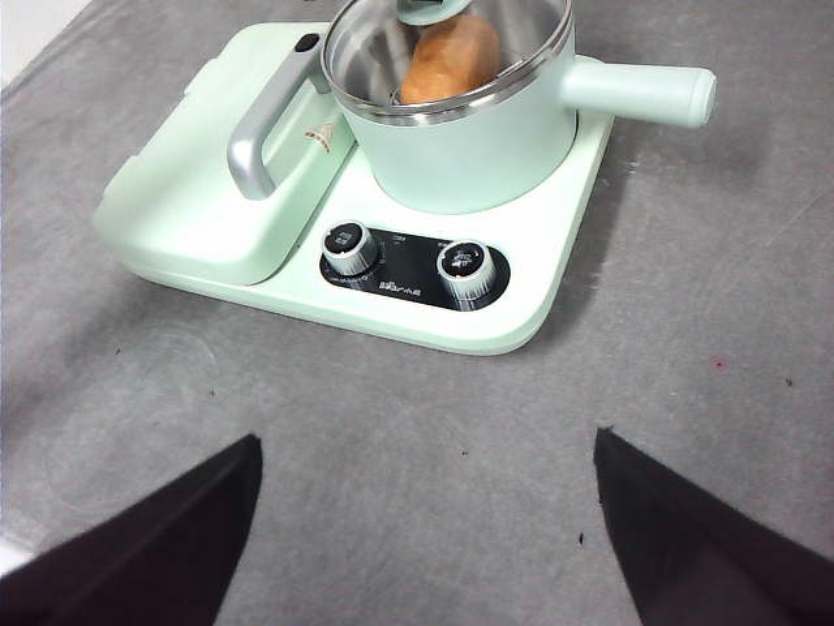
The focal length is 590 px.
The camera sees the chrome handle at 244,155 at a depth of 386 mm.
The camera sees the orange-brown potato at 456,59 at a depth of 358 mm.
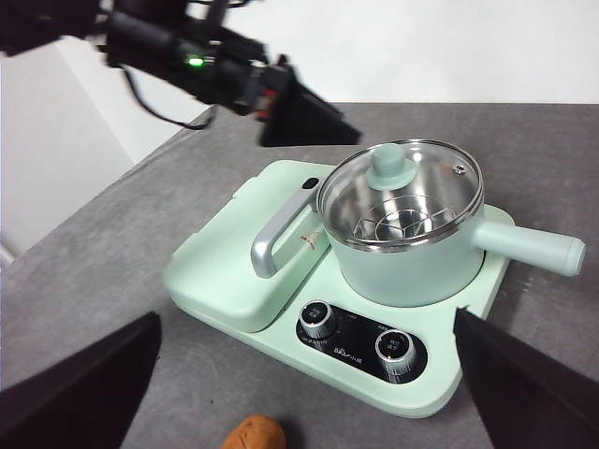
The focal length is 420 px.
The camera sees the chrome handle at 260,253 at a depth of 437 mm.
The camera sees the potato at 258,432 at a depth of 373 mm.
